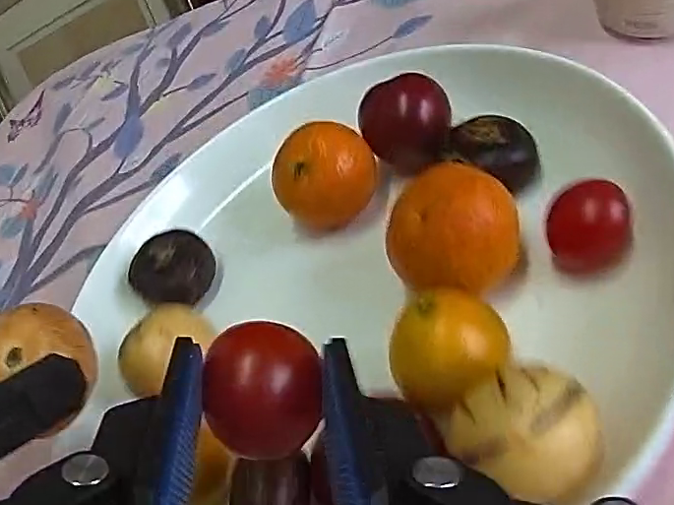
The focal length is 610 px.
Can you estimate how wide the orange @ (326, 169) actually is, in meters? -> 0.043 meters
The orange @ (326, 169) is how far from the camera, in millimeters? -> 242 millimeters
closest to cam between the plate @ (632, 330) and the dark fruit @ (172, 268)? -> The plate
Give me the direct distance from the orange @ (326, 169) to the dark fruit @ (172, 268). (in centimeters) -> 8.2 centimeters
